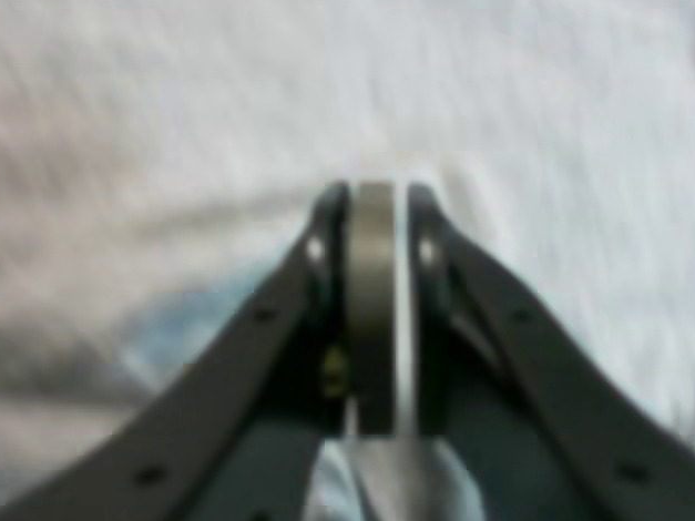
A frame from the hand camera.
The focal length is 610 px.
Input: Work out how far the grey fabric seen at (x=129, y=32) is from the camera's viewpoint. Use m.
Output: 0.174m.
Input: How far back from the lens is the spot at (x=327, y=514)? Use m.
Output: 0.172m.
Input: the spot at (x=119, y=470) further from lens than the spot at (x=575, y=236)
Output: No.
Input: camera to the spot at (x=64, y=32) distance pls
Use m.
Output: 0.172m.
